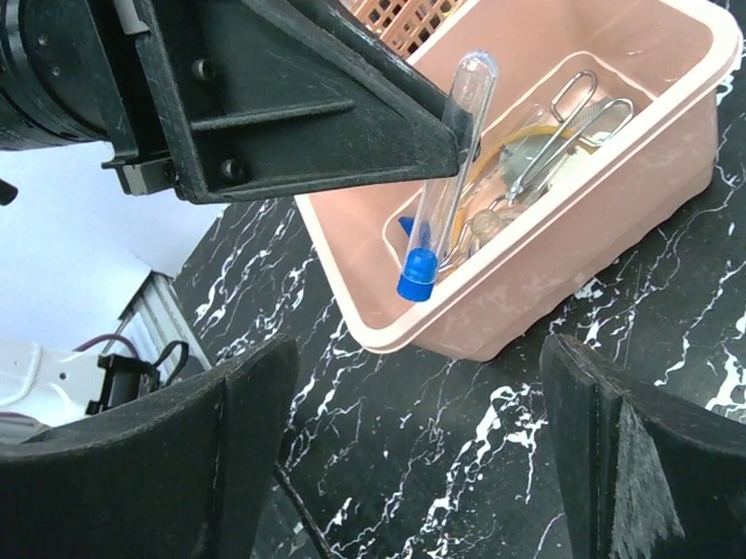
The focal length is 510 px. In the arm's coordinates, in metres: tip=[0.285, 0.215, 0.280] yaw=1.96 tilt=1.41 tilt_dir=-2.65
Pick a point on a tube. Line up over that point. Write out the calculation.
Tube: pixel (474, 82)
Going straight down, the gripper lands at: (636, 462)
Error right in the picture ≈ 0.037 m (measured parallel to the ground, though from here the point appears left of the landing spot)
Error up in the picture ≈ 0.063 m
Picture right, in the arm's axes = (cos(yaw), sin(yaw)) = (cos(1.96), sin(1.96)) = (-0.379, 0.925)
Picture up, in the arm's axes = (-sin(yaw), cos(yaw)) = (-0.925, -0.379)
Move = error right * picture right + error up * picture up = 0.037 * (-0.379, 0.925) + 0.063 * (-0.925, -0.379) = (-0.072, 0.010) m
New position = tip + move = (0.285, 0.215) + (-0.072, 0.010) = (0.213, 0.225) m
Distance to move = sqrt((-0.072)^2 + 0.010^2) = 0.073 m
Lined up to begin with (within 0.02 m)? 0.073 >= 0.02, so no
